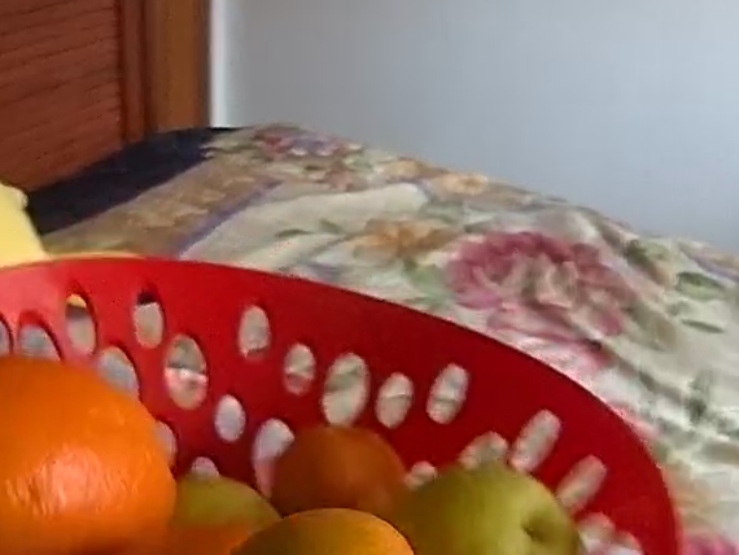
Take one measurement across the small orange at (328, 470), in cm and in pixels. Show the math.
True size ≈ 4.5 cm
Opposite edges: (271, 470), (406, 470)
Size in pixels = 406 − 271 = 135 px
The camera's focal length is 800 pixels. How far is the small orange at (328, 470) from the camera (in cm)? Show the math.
Distance = focal length × true size ÷ size in pixels = 800 × 4.5 ÷ 135 = 26.7 cm
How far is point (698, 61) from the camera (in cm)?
166.7
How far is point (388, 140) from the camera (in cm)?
222.6
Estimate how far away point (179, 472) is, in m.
0.310
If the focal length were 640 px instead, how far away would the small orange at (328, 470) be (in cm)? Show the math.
Distance = focal length × true size ÷ size in pixels = 640 × 4.5 ÷ 135 = 21.3 cm
